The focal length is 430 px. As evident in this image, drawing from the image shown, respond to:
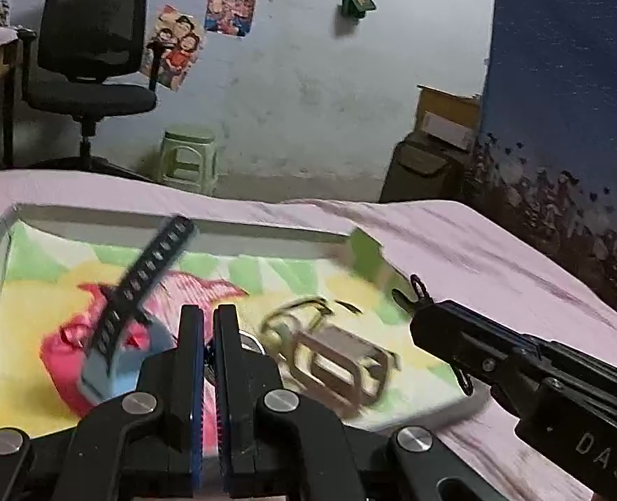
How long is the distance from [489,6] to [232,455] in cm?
356.6

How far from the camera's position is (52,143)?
66.02 inches

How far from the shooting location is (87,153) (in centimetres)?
149.5

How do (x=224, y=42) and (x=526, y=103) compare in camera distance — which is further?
(x=224, y=42)

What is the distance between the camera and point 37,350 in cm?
20.5

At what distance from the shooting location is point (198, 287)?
0.328 meters

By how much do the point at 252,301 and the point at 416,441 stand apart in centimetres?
27.4

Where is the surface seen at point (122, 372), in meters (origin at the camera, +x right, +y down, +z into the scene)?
(-0.088, 0.062, 0.192)

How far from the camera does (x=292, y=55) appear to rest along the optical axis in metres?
2.129

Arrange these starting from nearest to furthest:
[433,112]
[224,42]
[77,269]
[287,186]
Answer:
[77,269], [433,112], [224,42], [287,186]

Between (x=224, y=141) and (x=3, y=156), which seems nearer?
(x=3, y=156)

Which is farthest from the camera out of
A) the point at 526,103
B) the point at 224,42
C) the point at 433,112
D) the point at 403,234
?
the point at 224,42

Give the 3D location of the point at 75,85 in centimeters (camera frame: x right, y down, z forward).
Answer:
(-87.4, -63.4, 138.4)

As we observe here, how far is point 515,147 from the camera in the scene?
4.174 ft

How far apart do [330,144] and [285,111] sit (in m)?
0.381

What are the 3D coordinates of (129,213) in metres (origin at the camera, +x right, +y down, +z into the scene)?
(-0.151, -0.030, 0.344)

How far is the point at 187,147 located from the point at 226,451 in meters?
1.876

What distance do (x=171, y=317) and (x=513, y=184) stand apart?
130.0 centimetres

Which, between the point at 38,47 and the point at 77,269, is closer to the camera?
the point at 77,269

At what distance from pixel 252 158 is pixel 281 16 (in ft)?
2.587

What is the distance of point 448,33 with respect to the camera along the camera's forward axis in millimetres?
2628

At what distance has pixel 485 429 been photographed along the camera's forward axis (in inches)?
10.71

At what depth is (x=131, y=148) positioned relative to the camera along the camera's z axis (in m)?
1.911
